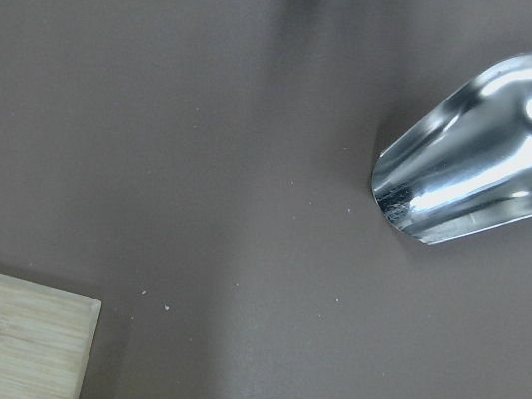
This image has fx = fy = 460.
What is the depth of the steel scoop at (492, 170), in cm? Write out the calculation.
Physical span ≈ 9.6 cm
Endpoints: (467, 82), (507, 223)
Span in pixels = √((507 − 467)² + (223 − 82)²) = 147 px
Distance from the camera = focal length × physical span ÷ span in pixels = 460 × 9.6 ÷ 147 = 30.0 cm
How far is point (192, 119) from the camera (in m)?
0.319
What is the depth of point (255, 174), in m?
0.319
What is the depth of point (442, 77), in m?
0.319
